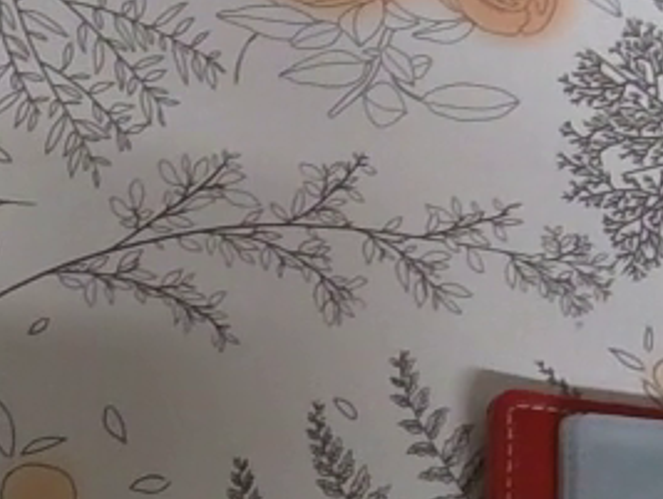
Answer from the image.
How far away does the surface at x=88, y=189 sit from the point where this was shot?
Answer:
17.8 cm
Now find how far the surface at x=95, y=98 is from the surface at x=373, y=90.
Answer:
5.6 cm
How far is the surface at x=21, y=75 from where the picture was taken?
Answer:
18.1 cm
